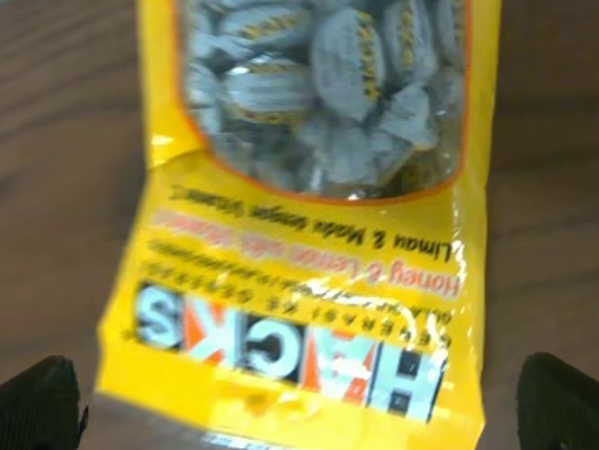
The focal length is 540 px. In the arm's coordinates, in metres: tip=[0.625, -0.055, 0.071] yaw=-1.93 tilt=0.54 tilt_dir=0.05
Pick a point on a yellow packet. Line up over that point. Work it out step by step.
Yellow packet: at (292, 324)
Going straight down, the gripper lands at: (334, 342)
Offset right in the image ≈ -0.011 m
Offset up in the image ≈ 0.004 m
Image right, in the arm's axes = (cos(yaw), sin(yaw)) = (cos(-1.93), sin(-1.93)) = (-0.352, -0.936)
Image up, in the arm's axes = (-sin(yaw), cos(yaw)) = (0.936, -0.352)
Move = offset right × image right + offset up × image up = -0.011 × (-0.352, -0.936) + 0.004 × (0.936, -0.352) = (0.008, 0.009) m
New position = tip + move = (0.625, -0.055) + (0.008, 0.009) = (0.633, -0.046) m
Length of the move = √(0.008² + 0.009²) = 0.012 m
Lined up already (within 0.02 m)? 0.012 < 0.02, so yes
